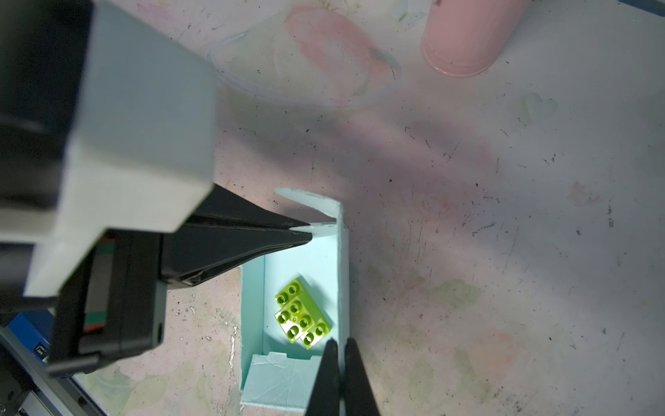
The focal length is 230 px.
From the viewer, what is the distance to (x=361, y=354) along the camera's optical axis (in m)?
0.255

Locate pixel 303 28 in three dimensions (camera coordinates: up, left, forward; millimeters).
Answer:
(247, 48, 328)

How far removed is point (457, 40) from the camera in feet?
0.807

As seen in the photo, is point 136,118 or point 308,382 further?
point 308,382

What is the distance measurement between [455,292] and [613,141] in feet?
0.767

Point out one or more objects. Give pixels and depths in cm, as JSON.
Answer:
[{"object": "bright-green toy brick", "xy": [302, 316], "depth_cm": 24.4}]

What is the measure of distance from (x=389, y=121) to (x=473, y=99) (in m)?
0.101

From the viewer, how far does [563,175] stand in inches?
10.17

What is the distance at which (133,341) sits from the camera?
0.082 m

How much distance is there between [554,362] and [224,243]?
0.320 metres

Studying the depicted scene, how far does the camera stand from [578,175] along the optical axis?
25.6 cm

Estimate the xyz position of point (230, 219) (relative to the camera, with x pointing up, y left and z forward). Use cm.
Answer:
(-0.1, 5.3, 11.6)

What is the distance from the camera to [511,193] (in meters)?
0.262

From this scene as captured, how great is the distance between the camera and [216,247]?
107 millimetres

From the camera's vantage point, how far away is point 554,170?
0.260m

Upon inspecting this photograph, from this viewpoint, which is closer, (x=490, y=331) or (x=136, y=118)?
(x=136, y=118)

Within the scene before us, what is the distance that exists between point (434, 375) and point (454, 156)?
22.6 cm

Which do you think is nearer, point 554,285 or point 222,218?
point 222,218
